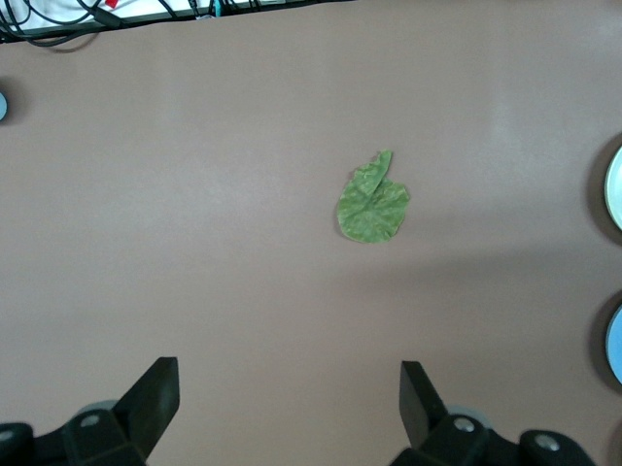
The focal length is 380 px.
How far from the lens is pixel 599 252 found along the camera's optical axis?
1.946ft

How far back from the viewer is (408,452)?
8.8 centimetres

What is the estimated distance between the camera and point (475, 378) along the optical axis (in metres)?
0.613

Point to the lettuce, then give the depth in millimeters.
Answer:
(373, 203), 590 millimeters

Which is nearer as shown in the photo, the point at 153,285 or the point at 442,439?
the point at 442,439

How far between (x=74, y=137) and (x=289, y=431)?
0.598m

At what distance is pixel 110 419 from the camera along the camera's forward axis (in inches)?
4.33

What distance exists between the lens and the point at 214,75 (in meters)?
0.591

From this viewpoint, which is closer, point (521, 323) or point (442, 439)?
point (442, 439)

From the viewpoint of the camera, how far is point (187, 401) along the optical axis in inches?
24.76

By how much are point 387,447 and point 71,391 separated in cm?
54.1

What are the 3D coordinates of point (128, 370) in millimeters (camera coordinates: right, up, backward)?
(-311, -224, -628)

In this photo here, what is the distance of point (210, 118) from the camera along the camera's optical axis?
59.6cm

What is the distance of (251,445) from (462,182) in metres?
0.555

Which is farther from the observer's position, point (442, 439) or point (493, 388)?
point (493, 388)

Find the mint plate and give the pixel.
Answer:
(613,189)

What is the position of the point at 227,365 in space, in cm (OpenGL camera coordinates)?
(-14.3, -21.3, -62.3)

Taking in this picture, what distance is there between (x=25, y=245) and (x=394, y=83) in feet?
2.145

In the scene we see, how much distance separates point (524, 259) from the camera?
597 mm
